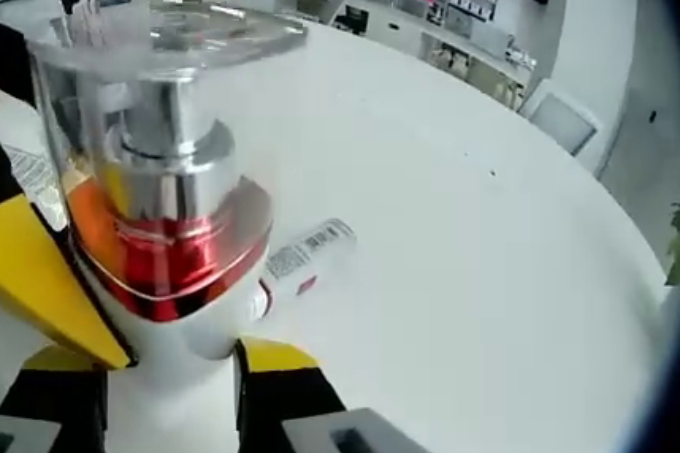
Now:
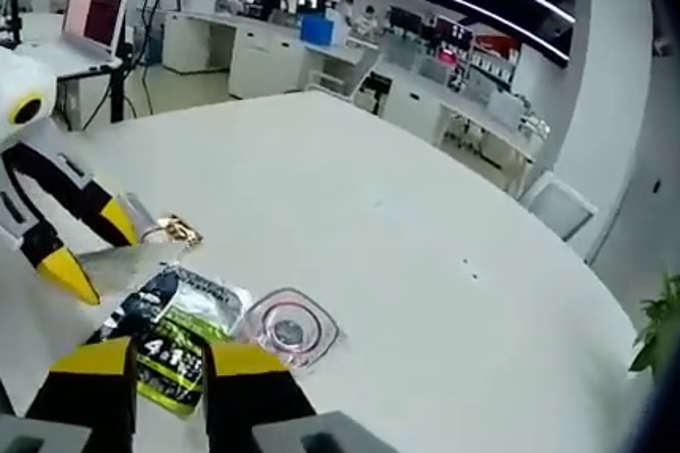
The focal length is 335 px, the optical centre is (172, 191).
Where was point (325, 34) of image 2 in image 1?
out of view
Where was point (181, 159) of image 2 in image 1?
hidden
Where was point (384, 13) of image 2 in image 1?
out of view
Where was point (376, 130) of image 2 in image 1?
[357, 45]
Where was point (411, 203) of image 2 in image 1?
[406, 103]
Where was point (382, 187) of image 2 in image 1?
[370, 88]
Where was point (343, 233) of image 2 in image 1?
[330, 126]
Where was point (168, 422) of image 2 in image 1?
hidden
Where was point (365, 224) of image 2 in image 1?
[356, 118]
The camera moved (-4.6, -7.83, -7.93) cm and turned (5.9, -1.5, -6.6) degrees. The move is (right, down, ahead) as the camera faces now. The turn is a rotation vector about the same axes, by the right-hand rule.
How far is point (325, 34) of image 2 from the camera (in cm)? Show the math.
In image 1: out of view, so can't triangulate
Depth by eye ~ 243.5 cm
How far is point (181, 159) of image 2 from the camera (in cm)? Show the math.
In image 1: hidden, so can't triangulate
Depth by eye ~ 57.8 cm
